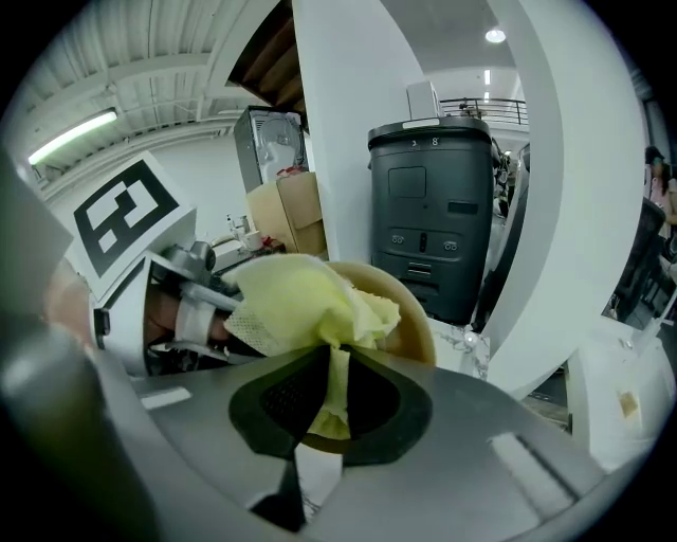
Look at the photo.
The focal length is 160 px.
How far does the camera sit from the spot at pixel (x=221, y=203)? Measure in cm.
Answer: I'd say 244.1 cm.
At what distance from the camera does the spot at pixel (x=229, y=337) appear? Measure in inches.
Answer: 3.1 in, roughly.
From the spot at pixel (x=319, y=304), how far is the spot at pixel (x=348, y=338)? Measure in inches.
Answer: Best guess: 1.2 in.
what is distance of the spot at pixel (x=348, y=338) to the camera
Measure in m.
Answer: Looks like 0.105 m.
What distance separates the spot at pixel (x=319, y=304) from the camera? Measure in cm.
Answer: 10.7 cm, roughly.
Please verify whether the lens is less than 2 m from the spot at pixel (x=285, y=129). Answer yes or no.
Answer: Yes
